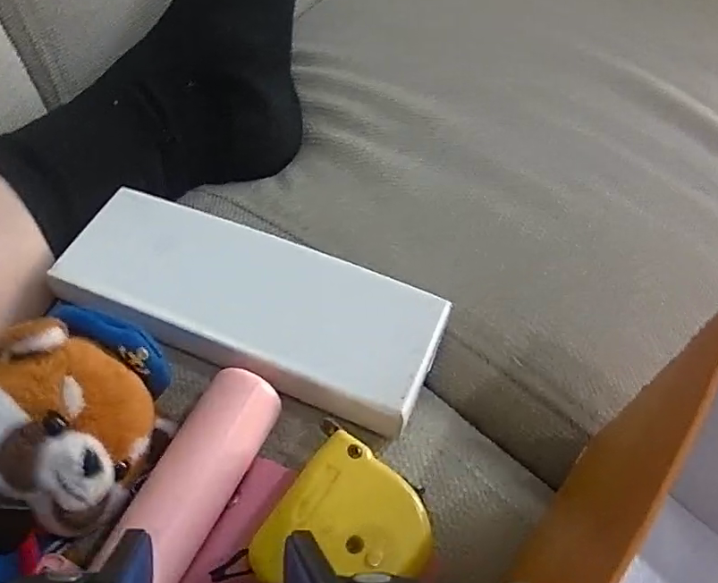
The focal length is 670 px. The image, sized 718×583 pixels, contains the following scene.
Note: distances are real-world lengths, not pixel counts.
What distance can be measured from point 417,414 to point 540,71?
9.25 inches

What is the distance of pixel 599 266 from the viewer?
0.30 m

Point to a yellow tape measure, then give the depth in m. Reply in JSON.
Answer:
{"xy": [350, 510], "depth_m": 0.199}

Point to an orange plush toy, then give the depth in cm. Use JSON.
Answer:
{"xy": [54, 420], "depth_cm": 18.5}

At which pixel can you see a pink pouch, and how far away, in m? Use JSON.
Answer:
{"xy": [224, 554], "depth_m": 0.200}

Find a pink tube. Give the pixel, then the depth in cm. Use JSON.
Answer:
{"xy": [198, 465], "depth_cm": 21.2}

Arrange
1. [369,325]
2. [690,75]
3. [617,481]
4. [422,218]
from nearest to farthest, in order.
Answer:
[617,481], [369,325], [422,218], [690,75]

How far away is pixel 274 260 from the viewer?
26.7 centimetres

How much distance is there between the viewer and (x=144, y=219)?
275 millimetres

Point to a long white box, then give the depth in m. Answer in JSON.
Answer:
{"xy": [251, 313], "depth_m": 0.251}

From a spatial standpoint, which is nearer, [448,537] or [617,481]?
[617,481]

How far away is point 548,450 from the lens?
0.843 feet

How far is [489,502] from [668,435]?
0.11 meters

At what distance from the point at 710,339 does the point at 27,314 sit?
0.26 meters

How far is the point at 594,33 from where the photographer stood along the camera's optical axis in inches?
16.21

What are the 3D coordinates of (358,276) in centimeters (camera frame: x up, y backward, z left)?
(0.6, -26.5, 0.0)

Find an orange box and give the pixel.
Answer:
(663, 447)

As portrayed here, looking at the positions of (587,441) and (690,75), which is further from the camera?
(690,75)

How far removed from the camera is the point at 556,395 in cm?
26.4

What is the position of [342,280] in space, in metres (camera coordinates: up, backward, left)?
(0.004, -0.263, 0.006)

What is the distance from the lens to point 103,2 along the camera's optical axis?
334 millimetres

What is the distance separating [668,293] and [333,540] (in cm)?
19.9

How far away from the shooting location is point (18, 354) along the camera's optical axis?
0.19 m
